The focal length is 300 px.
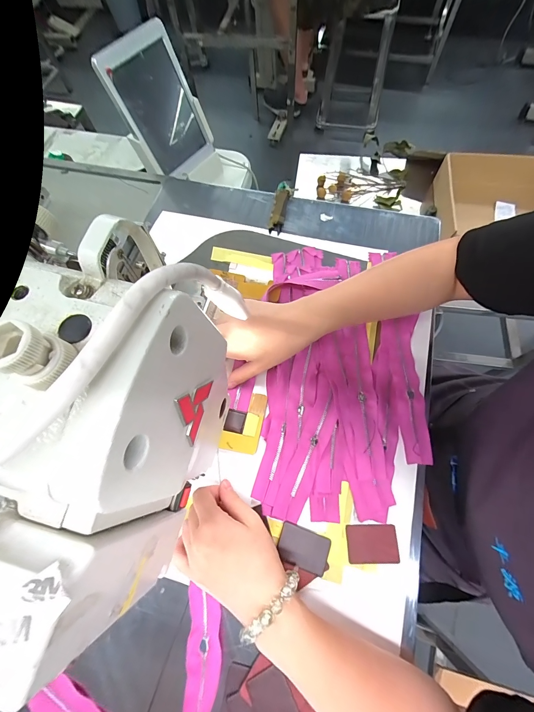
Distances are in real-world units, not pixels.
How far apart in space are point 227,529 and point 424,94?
2.844 metres

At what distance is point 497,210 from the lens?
0.814 meters

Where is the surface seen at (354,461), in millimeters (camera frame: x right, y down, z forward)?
(97, 118, 333)

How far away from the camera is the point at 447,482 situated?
379 mm

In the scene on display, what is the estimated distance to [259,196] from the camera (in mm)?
495

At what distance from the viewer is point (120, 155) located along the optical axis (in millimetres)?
723

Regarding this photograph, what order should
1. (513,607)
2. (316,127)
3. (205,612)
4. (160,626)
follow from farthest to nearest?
(316,127)
(160,626)
(205,612)
(513,607)

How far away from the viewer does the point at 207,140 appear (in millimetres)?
636

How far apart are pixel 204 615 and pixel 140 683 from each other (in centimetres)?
10.6

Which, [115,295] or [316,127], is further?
[316,127]

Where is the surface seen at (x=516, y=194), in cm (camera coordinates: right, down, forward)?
(72.9, -47.2, 87.0)

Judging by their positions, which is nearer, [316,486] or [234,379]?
[316,486]

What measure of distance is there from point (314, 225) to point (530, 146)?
2.373 meters

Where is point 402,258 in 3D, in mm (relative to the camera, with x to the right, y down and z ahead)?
(155, -112, 341)

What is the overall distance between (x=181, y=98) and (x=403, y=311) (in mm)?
592

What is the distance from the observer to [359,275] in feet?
1.117

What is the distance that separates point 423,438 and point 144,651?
0.390 meters

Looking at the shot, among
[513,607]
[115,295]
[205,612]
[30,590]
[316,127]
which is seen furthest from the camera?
[316,127]

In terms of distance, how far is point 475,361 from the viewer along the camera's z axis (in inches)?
39.05

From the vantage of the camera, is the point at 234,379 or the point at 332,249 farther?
the point at 332,249

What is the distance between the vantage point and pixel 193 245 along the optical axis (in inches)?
19.59

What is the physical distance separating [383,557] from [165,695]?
0.271m

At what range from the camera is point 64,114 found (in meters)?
1.173
